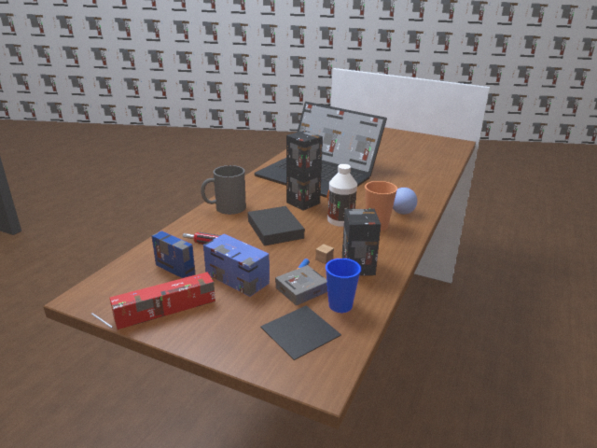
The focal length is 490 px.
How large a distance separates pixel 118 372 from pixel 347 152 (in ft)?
3.512

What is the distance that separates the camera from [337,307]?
93.3 centimetres

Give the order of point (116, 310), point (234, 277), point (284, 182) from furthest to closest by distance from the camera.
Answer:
point (284, 182) > point (234, 277) > point (116, 310)

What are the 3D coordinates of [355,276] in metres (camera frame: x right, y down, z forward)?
(0.106, 0.097, 0.898)

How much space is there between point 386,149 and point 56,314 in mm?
1211

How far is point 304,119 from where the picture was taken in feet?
5.394

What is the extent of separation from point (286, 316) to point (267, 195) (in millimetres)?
548

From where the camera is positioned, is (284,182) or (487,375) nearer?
(284,182)

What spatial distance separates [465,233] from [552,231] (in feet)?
1.662

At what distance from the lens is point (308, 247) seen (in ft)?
3.778

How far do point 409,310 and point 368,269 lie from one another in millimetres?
1045

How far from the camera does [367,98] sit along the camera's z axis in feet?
6.533

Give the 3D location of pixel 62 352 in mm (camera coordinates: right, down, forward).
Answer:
(-838, 456, 1787)

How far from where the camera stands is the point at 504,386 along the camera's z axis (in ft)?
5.387

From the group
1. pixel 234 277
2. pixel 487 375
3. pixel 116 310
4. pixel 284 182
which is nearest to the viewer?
pixel 116 310

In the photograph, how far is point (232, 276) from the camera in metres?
0.992

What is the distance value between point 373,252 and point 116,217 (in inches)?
79.66

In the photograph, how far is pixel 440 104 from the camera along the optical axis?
187.1 centimetres

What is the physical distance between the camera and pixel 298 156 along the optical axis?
1.261m

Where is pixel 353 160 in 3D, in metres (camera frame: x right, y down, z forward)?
(0.174, -0.203, 1.548)

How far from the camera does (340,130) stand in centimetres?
157.4

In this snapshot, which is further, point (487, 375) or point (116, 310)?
point (487, 375)
